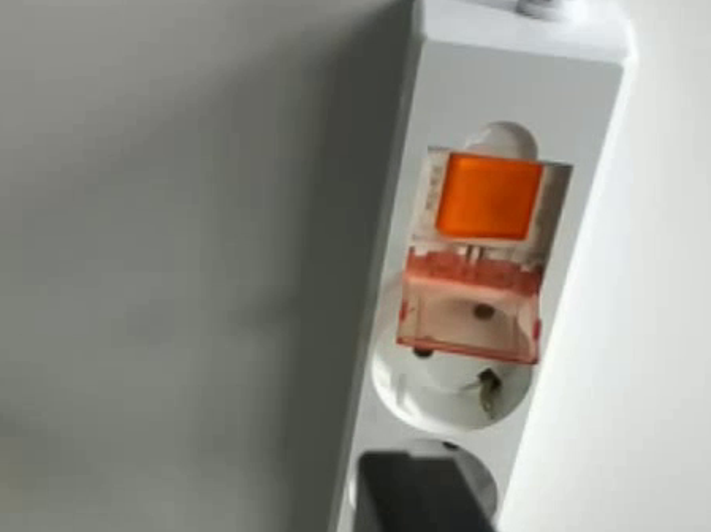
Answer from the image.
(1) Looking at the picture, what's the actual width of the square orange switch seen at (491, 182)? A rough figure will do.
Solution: about 2 centimeters
